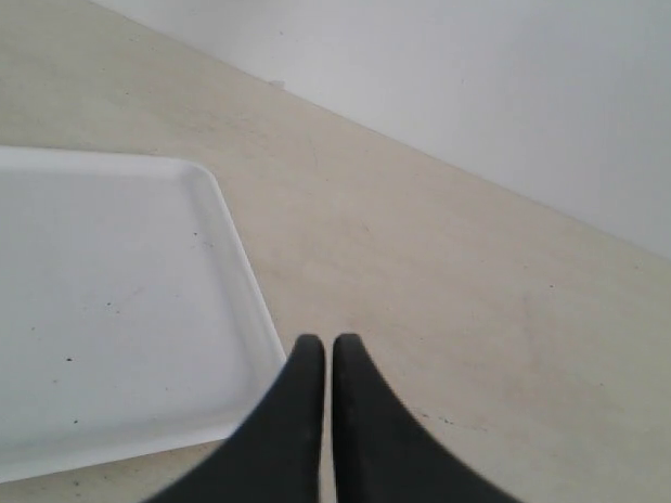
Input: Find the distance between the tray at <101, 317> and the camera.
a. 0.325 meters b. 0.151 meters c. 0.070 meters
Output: a
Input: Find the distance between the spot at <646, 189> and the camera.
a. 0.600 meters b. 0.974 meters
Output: a
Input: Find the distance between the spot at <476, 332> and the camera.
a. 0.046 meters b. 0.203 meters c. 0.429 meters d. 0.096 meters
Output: c
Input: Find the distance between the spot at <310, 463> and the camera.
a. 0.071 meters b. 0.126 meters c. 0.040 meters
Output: a
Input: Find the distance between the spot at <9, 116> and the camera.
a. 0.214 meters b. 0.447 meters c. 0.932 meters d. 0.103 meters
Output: b
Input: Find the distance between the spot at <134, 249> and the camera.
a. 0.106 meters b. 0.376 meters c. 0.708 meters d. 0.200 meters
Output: b
